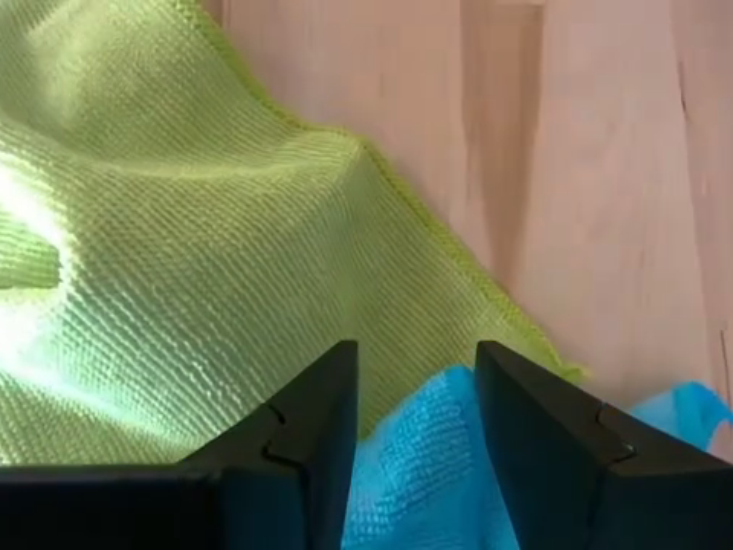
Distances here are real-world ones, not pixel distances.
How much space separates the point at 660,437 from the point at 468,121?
0.129m

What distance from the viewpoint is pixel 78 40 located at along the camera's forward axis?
149 millimetres

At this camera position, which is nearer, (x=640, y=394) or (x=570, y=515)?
(x=570, y=515)

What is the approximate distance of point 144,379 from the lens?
0.116 m

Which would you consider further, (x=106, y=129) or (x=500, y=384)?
(x=106, y=129)

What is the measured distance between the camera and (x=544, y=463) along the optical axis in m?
0.072

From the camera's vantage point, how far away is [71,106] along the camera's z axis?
14.2cm

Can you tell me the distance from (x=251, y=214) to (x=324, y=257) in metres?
0.023

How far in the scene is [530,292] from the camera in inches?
6.30

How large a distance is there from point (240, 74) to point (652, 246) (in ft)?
0.487

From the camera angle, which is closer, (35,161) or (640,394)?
(35,161)

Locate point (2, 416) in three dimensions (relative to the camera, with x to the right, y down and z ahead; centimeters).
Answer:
(-9.1, 3.5, 12.5)

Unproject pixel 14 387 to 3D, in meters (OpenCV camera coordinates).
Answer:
(-0.088, 0.028, 0.125)

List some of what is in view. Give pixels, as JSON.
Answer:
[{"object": "light blue towel", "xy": [420, 457]}]

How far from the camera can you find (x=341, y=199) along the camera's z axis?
14.2cm

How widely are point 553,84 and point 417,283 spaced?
9.0 centimetres

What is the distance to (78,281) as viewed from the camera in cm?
11.1

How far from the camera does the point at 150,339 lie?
0.376ft
